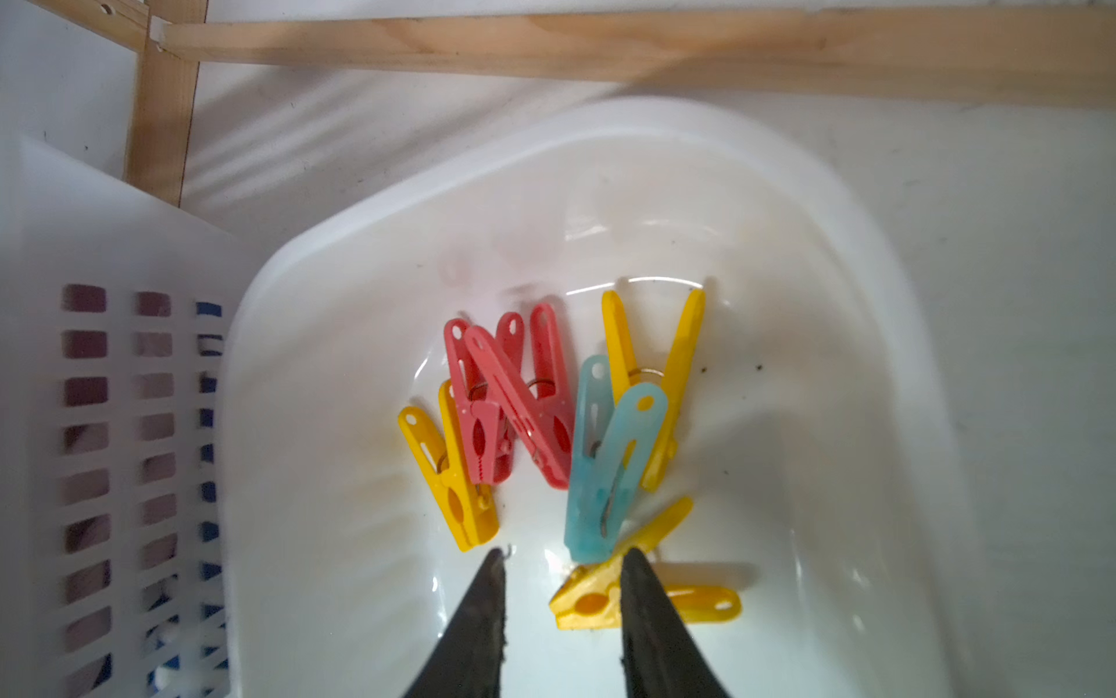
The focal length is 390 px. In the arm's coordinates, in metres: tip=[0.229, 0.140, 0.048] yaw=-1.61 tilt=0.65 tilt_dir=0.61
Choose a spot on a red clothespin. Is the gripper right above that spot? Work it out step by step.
Red clothespin: at (490, 440)
Going straight down, the gripper lands at: (597, 528)
Gap right in the image ≈ -0.036 m
Gap up in the image ≈ 0.023 m
Image right, in the arm's axes = (cos(yaw), sin(yaw)) = (cos(-1.61), sin(-1.61)) = (-0.039, -0.999)
Image up, in the arm's axes = (-sin(yaw), cos(yaw)) = (0.999, -0.039)
Move = gap right * image right + gap up * image up = -0.036 * (-0.039, -0.999) + 0.023 * (0.999, -0.039) = (0.024, 0.035) m
New position = tip + move = (0.229, 0.140) + (0.024, 0.035) = (0.253, 0.175) m
Distance to move = sqrt(0.024^2 + 0.035^2) = 0.042 m
Lined up (within 0.02 m)? 0.042 >= 0.02, so no
